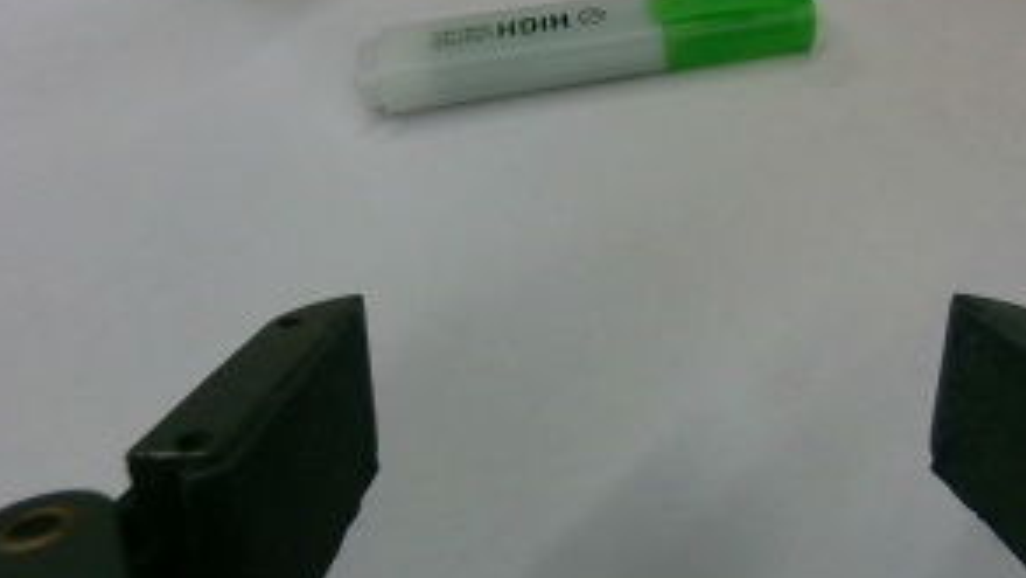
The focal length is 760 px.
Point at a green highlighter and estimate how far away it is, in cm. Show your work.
Pixel: (586, 33)
Endpoints: (359, 73), (812, 4)
Span in the image = √((812 − 359)² + (73 − 4)²) = 458 px
Physical span ≈ 12.5 cm
Depth = focal length × physical span ÷ span in the image = 760 × 12.5 ÷ 458 = 20.7 cm
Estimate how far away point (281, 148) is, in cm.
21.6
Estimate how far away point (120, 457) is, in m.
0.166
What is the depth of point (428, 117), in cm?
21.7
